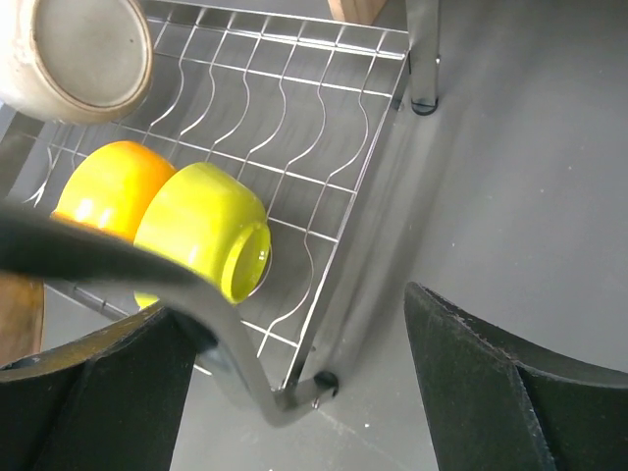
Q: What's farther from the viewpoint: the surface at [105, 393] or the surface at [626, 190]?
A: surface at [626, 190]
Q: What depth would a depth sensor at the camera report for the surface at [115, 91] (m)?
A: 0.345
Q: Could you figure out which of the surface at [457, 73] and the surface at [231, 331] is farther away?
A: surface at [457, 73]
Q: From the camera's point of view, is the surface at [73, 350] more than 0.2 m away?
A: no
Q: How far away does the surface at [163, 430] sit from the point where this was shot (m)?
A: 0.106
